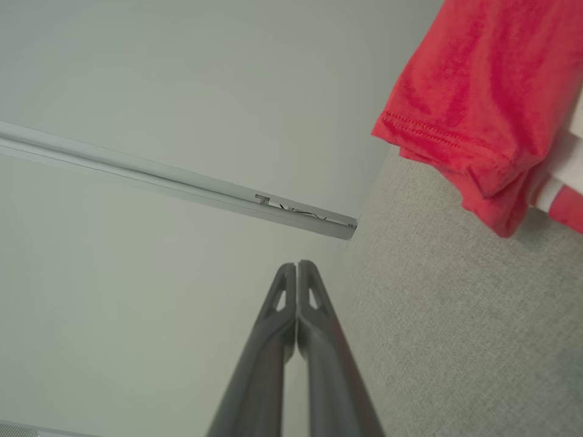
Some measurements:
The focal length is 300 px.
**Question:** Of point column 134, row 54 and the garment at pixel column 486, row 90, which has the smaller depth? Tell me briefly.
**Answer:** The garment at pixel column 486, row 90, it seems.

**Question:** Of point column 452, row 53 and point column 234, row 257, which has the smaller depth? Tell me briefly.
**Answer:** Point column 452, row 53, it seems.

**Question:** Of point column 406, row 201 and point column 127, row 347, which has the smaller depth? Tell me briefly.
**Answer:** Point column 406, row 201, it seems.

**Question:** Of point column 537, row 165 and point column 436, row 213, which has the smaller depth? Tell me briefly.
**Answer:** Point column 537, row 165, it seems.

